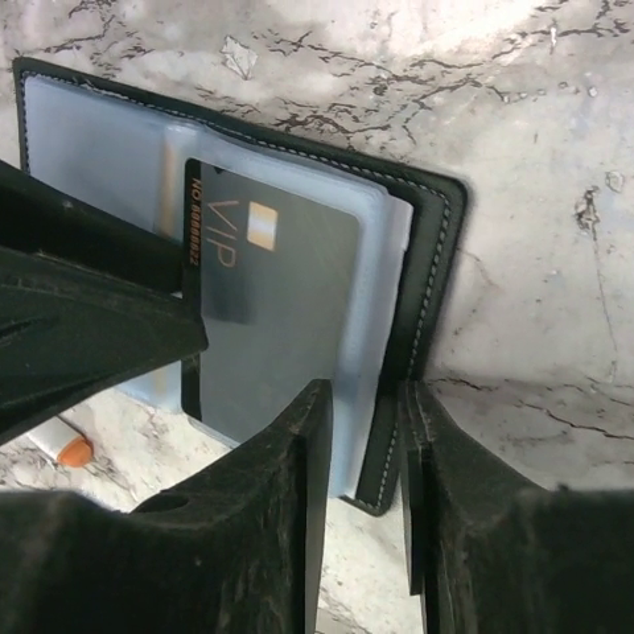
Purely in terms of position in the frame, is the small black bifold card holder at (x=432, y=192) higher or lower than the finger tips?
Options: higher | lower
higher
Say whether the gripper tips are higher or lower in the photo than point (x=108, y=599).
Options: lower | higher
higher
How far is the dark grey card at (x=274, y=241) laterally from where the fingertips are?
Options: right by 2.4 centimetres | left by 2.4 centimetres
left by 2.4 centimetres
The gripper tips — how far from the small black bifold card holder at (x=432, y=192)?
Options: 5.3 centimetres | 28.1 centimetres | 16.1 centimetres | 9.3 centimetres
5.3 centimetres
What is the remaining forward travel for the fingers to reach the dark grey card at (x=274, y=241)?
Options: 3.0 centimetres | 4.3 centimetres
3.0 centimetres
